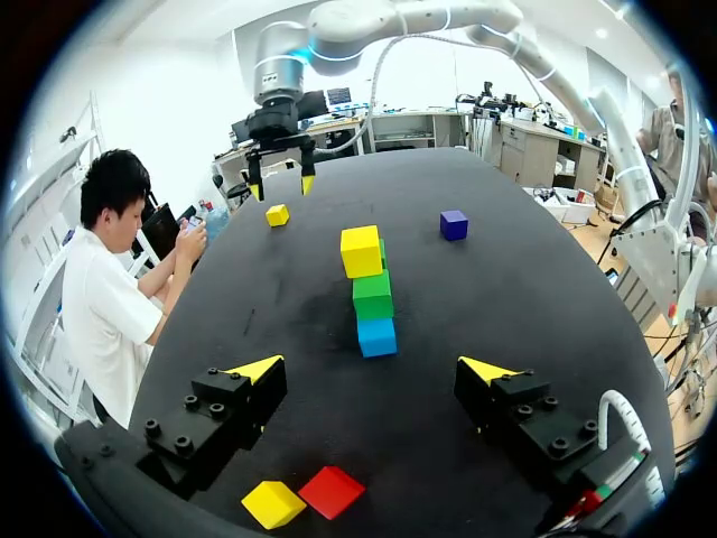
d_depth(the point at column 431, row 77, the point at column 290, row 312) (millimetres): 1768
straight-line distance the point at column 393, row 209 to the point at column 290, row 312 (millimetres): 250
camera depth of the point at column 362, row 184 (millimetres): 509
depth of the point at column 485, row 456 (millimetres): 122
the point at column 219, row 256 z-depth (millimetres): 381
farther one between the point at column 203, row 156 and the point at column 393, row 209: point at column 203, row 156
